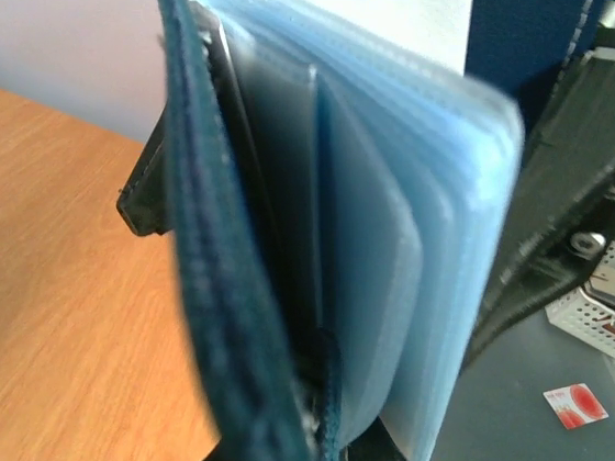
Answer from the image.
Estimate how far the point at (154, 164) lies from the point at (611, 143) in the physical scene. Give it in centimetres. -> about 10.9 centimetres
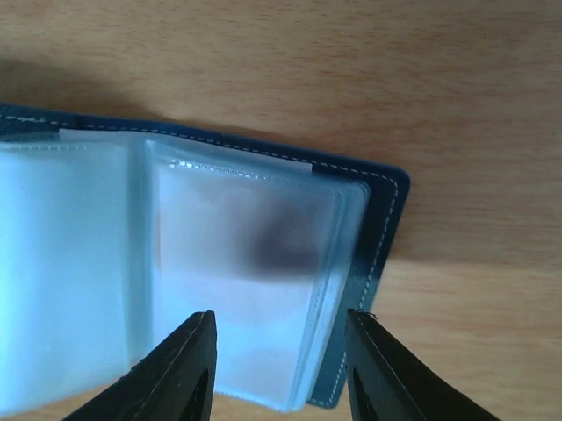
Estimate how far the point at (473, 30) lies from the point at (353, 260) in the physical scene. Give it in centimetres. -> about 7.2 centimetres
